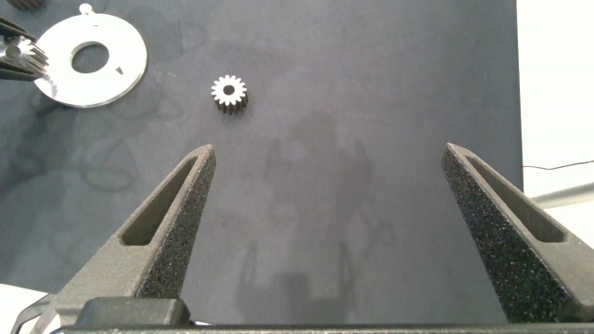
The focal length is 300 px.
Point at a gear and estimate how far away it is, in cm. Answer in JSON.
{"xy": [229, 91], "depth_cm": 37.7}
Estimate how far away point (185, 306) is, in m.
0.067
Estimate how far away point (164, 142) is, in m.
0.371
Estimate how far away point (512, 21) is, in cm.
46.3
